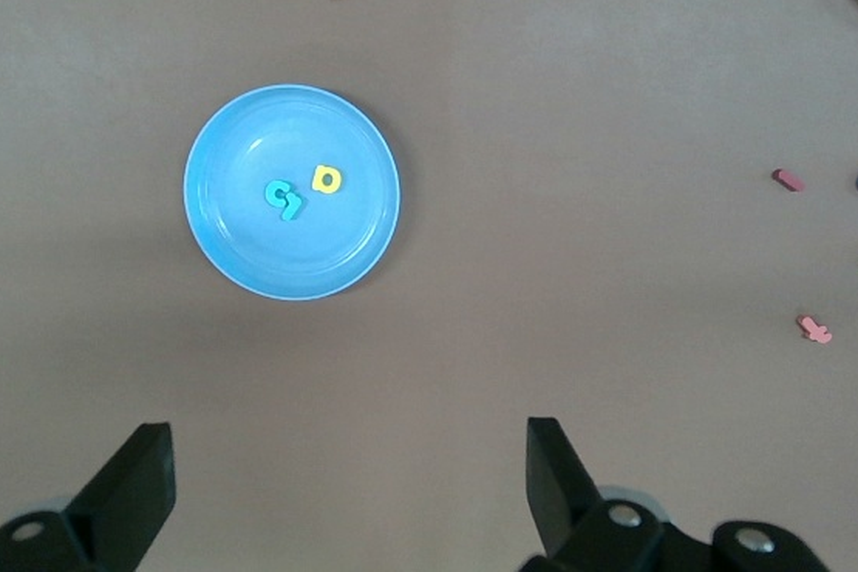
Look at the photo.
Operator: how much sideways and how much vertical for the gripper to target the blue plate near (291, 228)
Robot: Left by 8.5 centimetres / up by 0.7 centimetres
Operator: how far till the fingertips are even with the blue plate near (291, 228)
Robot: 40.8 centimetres
